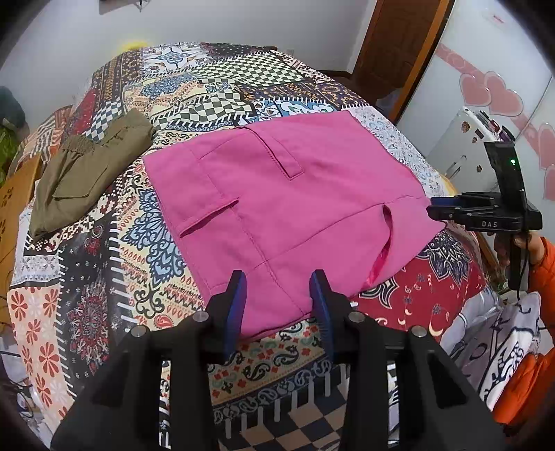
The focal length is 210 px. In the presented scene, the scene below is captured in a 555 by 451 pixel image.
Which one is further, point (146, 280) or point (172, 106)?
point (172, 106)

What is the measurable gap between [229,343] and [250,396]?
4.7 centimetres

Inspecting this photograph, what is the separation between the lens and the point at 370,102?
1658 millimetres

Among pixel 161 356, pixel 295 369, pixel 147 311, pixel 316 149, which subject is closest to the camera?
pixel 161 356

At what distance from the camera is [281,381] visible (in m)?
0.090

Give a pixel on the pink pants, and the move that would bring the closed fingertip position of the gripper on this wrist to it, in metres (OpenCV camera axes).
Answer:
(277, 194), offset (0.000, -0.056, 0.025)

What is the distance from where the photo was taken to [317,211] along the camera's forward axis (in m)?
0.149

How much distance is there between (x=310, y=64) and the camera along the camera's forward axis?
1.650 meters

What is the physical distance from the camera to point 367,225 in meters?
0.141

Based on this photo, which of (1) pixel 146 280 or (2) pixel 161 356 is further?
(1) pixel 146 280

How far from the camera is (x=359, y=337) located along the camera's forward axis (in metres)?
0.064

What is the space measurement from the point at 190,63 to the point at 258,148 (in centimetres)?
52.9

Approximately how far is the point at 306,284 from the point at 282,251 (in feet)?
0.081

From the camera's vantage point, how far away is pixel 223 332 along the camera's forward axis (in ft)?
0.236

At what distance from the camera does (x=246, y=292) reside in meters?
0.116

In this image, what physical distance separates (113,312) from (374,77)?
7.997 ft

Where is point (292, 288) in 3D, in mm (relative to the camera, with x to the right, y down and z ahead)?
(8, 37, 119)

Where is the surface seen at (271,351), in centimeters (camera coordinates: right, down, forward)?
(-0.4, 7.1, 10.2)
